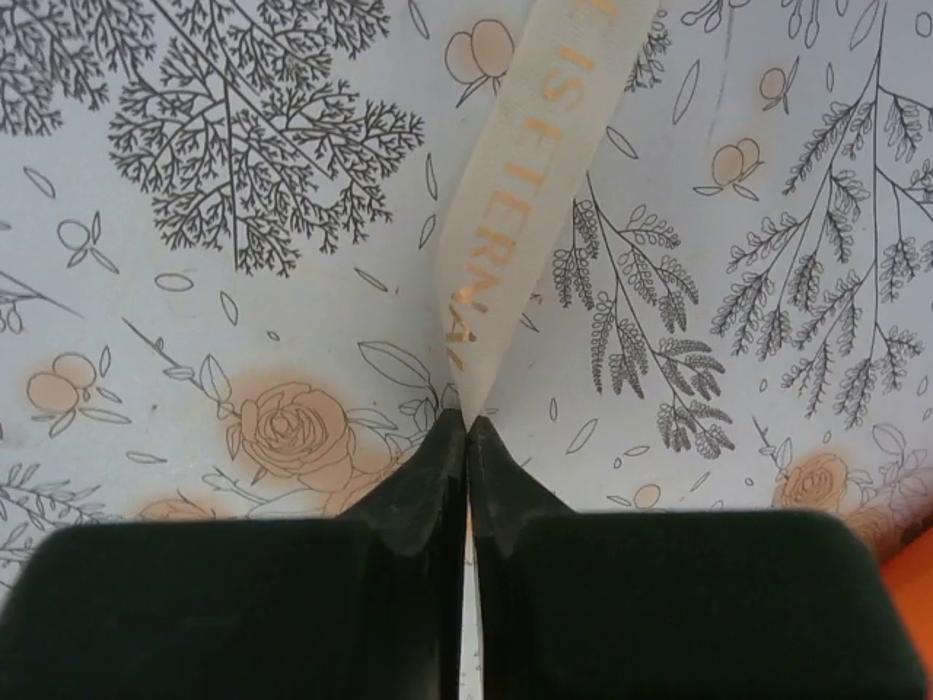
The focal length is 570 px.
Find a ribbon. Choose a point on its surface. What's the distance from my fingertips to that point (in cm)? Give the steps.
Where the fingertips would meet: pixel (465, 423), depth ≈ 14.9 cm
Ribbon: pixel (503, 190), depth ≈ 13.1 cm
Ahead = object depth − fingertip depth = 13.1 − 14.9 = -1.8 cm
Right of the fingertips ≈ 0.8 cm
Down from the fingertips ≈ -5.6 cm
Straight-line distance = √(ahead² + right² + down²) = √((-1.8)² + 0.8² + (-5.6)²) = 5.9 cm
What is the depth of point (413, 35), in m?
0.115
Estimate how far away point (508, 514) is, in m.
0.081
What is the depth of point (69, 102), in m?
0.106
